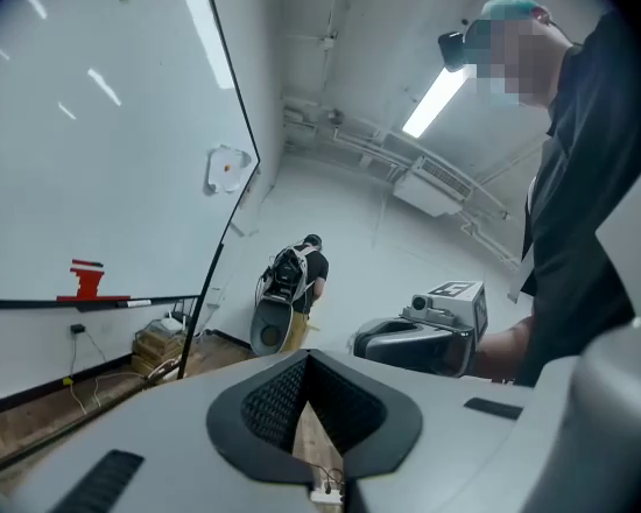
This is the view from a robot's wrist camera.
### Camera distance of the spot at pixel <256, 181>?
About 233.5 cm.

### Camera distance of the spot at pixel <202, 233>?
About 73.8 cm.

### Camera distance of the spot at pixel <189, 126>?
About 42.1 cm.

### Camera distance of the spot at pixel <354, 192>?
About 327.7 cm.

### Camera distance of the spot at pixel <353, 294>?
About 290.2 cm.

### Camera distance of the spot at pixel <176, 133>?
About 38.6 cm.

